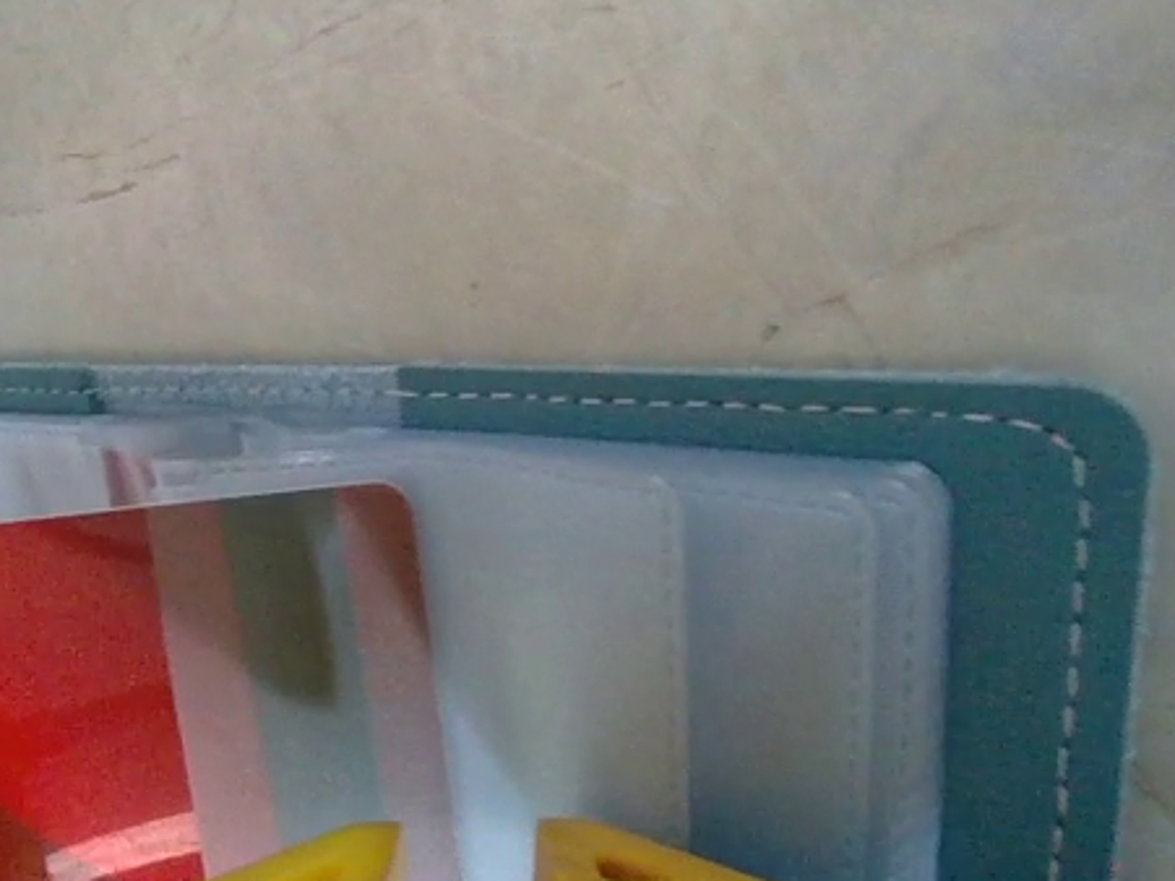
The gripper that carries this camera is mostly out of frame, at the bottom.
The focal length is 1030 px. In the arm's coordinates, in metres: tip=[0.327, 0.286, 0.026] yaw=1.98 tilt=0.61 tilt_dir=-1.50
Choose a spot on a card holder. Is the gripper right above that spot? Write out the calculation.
Card holder: at (1012, 647)
Where the gripper would land: (497, 848)
Error right in the picture ≈ 0.040 m
Error up in the picture ≈ 0.029 m
Picture right, in the arm's axes = (cos(yaw), sin(yaw)) = (cos(1.98), sin(1.98)) = (-0.398, 0.917)
Picture up, in the arm's axes = (-sin(yaw), cos(yaw)) = (-0.917, -0.398)
Move = error right × picture right + error up × picture up = 0.040 × (-0.398, 0.917) + 0.029 × (-0.917, -0.398) = (-0.043, 0.025) m
Target = tip + move = (0.327, 0.286) + (-0.043, 0.025) = (0.284, 0.311) m
Length of the move = √((-0.043)² + 0.025²) = 0.050 m
Lined up (within 0.02 m)? 0.050 ≥ 0.02, so no
